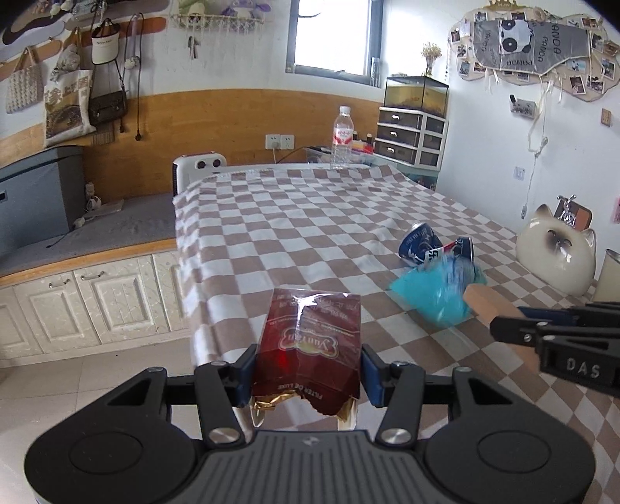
Input: Is the surface at (233, 135) less than 2 ft from the camera? Return a boolean.
Output: false
Input: How far into the scene is the surface at (215, 132), counting from the camera?
Output: about 4.6 ft
Input: The surface at (101, 130) farther than the surface at (232, 211) by?
Output: about 1.9 ft
Input: the depth at the surface at (113, 331)?
Output: about 3.3 ft
Input: The surface at (281, 55) — depth?
Output: about 4.4 ft
Input: Depth of the surface at (310, 50) from the viewer?
Output: about 4.8 ft
